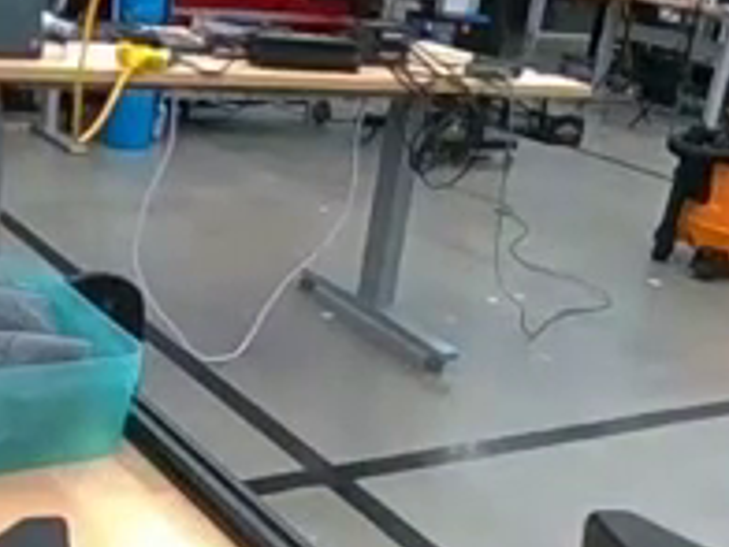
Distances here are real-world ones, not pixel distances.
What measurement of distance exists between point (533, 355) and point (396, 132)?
0.76 m

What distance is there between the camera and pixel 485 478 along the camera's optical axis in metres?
2.71

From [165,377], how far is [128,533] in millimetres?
2377

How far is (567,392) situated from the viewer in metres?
3.26

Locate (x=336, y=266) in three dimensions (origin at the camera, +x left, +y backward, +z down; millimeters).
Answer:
(103, -3912, -19)

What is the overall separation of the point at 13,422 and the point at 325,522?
5.943 ft

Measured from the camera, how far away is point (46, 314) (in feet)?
2.50

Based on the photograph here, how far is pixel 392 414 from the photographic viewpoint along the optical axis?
2.95 meters

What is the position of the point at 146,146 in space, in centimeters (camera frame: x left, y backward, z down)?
(91.9, -498.2, -52.4)

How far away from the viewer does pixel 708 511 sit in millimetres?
2732

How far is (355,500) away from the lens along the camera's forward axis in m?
2.51

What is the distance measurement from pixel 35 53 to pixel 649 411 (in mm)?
1807

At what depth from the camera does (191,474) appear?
677mm

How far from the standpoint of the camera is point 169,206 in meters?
4.35

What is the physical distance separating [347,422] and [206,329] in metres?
0.61

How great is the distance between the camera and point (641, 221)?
5.08 metres

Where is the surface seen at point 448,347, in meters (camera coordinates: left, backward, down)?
(-0.213, -3.289, 0.206)
